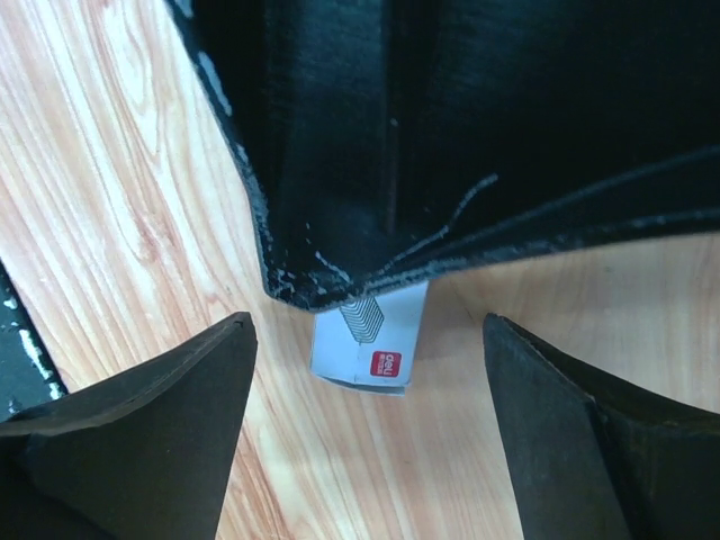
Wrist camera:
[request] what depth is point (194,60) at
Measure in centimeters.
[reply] Its depth is about 5.5 cm.
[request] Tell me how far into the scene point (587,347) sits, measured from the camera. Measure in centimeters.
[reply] 14.7 cm.
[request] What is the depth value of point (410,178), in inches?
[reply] Its depth is about 2.5 in.
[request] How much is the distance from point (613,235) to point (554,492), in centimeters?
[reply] About 6.3 cm, straight-line.
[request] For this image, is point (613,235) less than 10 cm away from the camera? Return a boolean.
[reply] true
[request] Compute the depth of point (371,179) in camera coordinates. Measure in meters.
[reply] Somewhere near 0.066 m.
